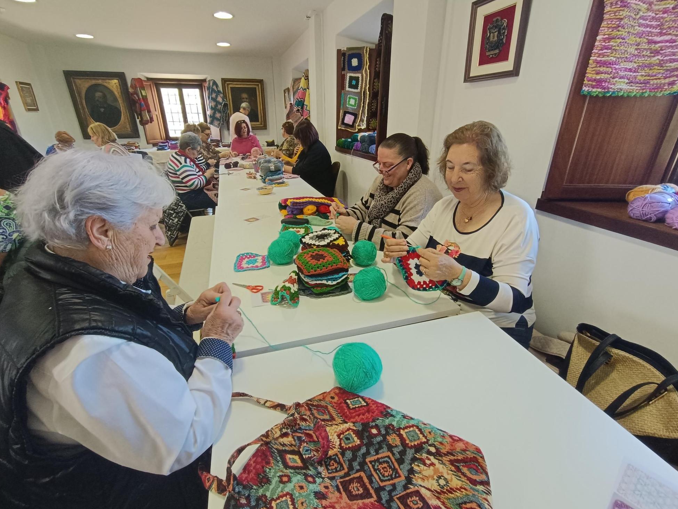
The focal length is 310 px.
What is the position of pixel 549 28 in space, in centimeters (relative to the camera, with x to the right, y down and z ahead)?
(98, -105, 146)

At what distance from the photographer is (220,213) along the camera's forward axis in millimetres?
2241

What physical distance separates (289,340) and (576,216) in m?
1.43

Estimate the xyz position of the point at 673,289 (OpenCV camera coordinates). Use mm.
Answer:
(1256, 133, 1188)

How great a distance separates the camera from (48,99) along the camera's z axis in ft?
19.3

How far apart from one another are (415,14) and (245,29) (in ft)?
11.6

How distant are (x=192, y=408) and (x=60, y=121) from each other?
8.14m

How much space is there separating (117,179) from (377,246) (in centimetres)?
128

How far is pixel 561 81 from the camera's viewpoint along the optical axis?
145 centimetres

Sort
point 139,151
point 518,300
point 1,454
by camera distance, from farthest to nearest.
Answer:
point 139,151
point 518,300
point 1,454

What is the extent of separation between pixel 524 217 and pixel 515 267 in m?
0.20

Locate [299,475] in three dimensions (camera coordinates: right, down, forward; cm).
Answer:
(-8, 42, 60)

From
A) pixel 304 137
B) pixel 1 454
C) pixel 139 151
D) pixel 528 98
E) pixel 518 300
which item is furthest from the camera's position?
pixel 139 151

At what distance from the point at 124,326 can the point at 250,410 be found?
0.35 meters

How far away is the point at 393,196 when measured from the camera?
184 centimetres

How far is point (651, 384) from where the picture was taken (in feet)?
3.35

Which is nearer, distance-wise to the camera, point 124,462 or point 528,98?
point 124,462

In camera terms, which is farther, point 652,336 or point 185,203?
point 185,203

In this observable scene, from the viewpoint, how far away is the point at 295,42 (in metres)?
5.59

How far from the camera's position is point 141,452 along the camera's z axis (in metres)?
0.57

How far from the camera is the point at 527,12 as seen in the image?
1550 mm

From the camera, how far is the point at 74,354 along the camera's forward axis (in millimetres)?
516
